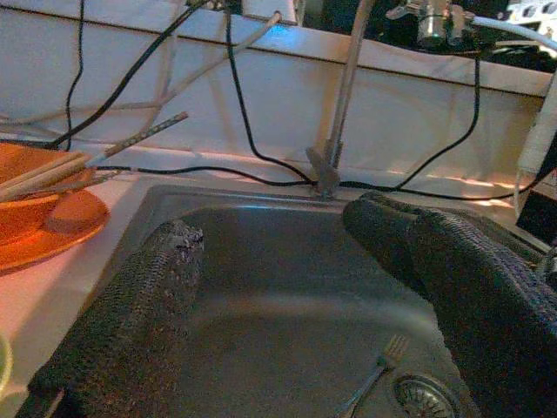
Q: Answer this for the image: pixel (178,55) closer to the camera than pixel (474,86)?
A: Yes
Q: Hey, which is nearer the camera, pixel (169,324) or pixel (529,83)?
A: Pixel (169,324)
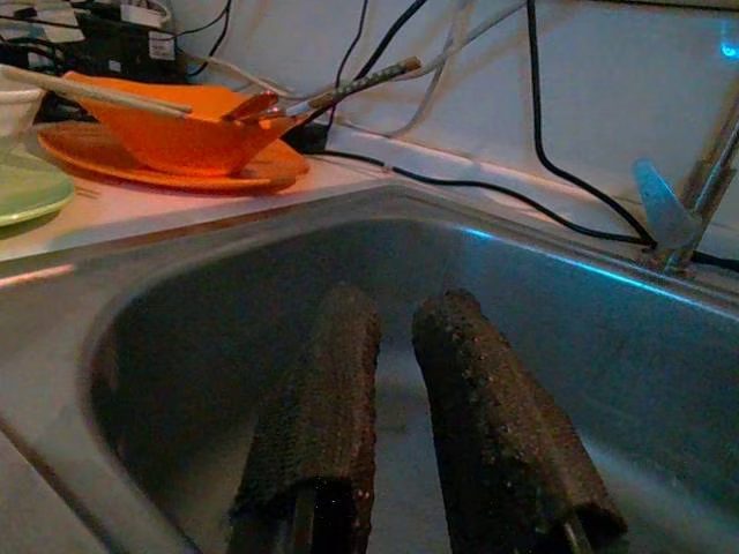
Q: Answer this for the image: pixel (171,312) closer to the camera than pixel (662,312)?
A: Yes
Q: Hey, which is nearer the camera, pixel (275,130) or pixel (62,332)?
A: Pixel (62,332)
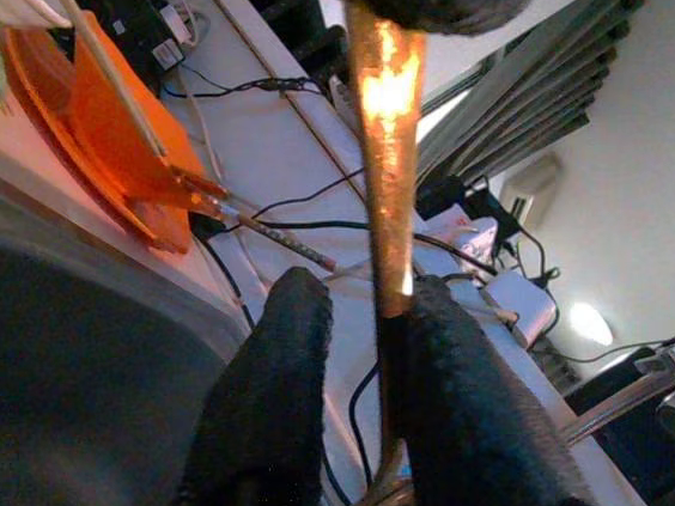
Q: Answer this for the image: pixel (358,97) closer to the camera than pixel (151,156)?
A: Yes
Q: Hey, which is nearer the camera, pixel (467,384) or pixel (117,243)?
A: Pixel (467,384)
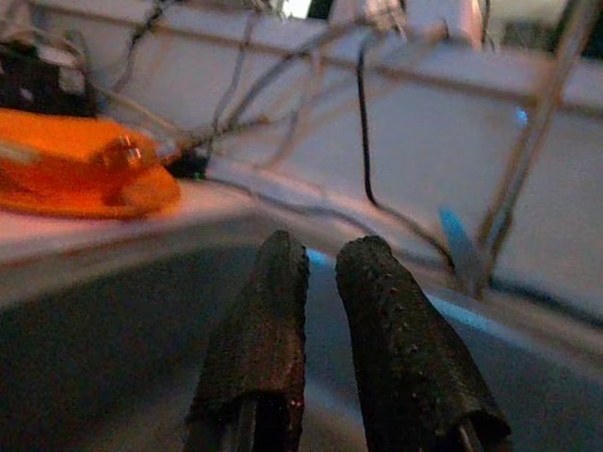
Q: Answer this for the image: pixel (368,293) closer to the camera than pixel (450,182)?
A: Yes
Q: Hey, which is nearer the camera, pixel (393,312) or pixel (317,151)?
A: Pixel (393,312)
